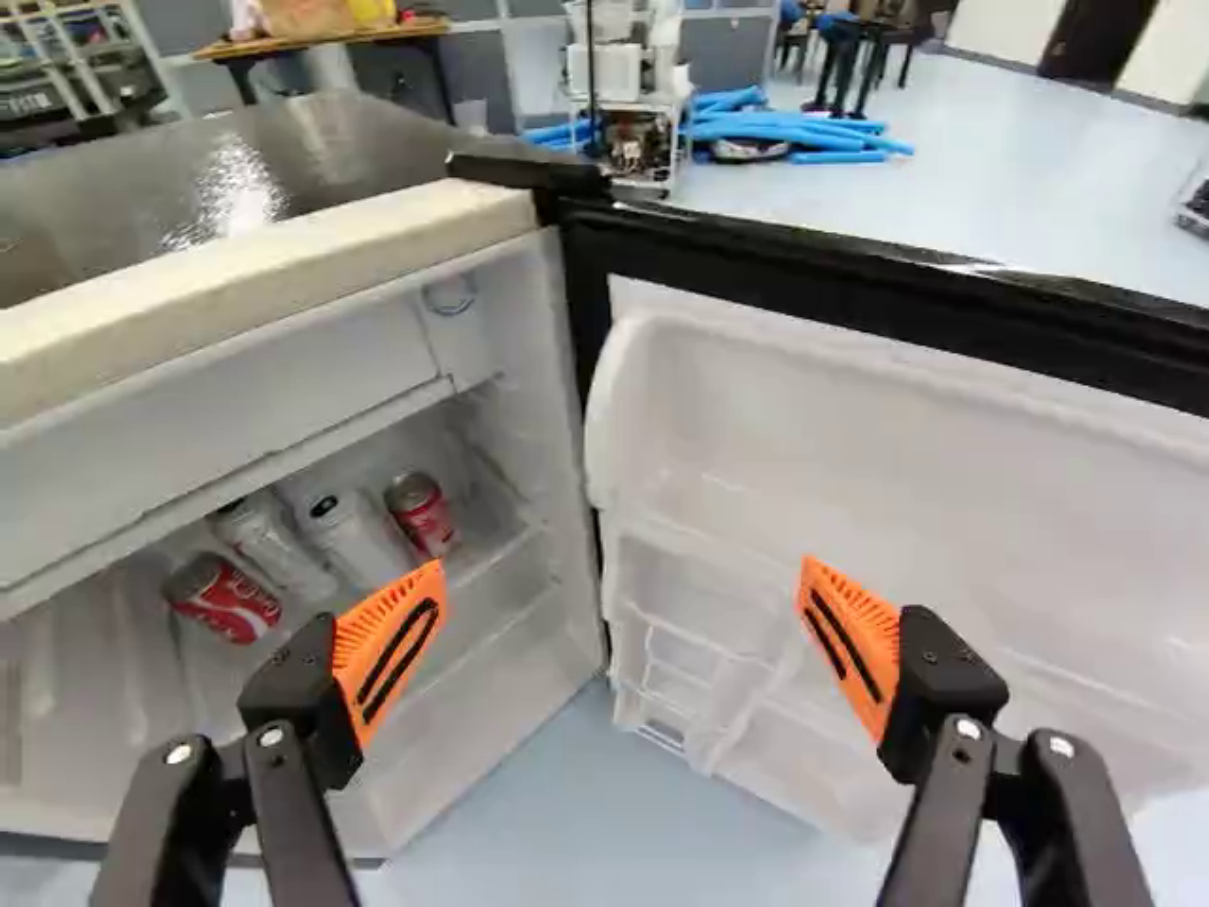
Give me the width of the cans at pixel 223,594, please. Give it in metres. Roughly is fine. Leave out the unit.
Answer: 0.06
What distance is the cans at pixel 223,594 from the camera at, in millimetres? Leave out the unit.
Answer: 430
